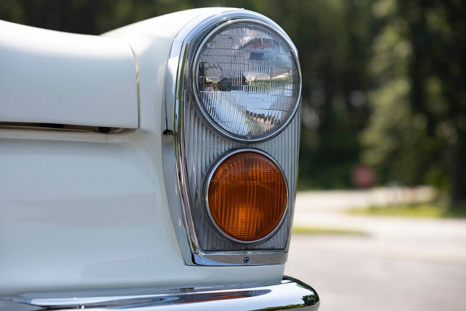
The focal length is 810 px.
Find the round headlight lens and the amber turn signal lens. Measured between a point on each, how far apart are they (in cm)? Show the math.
Round headlight lens: at (247, 80), depth ~ 115.5 cm
Amber turn signal lens: at (247, 196), depth ~ 116.0 cm
Difference in the image plane ~ 16.7 cm
Depth difference = 116.0 - 115.5 = 0.5 cm
Straight-line distance = sqrt(difference in the image plane**2 + depth difference**2) = sqrt(16.7**2 + 0.5**2) = 16.7 cm
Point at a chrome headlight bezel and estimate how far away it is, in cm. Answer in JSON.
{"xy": [196, 88], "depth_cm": 113.5}
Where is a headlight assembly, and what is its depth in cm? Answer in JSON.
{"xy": [232, 137], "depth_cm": 115.0}
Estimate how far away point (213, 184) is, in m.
1.143
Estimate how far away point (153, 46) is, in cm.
118.8
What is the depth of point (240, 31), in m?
1.164
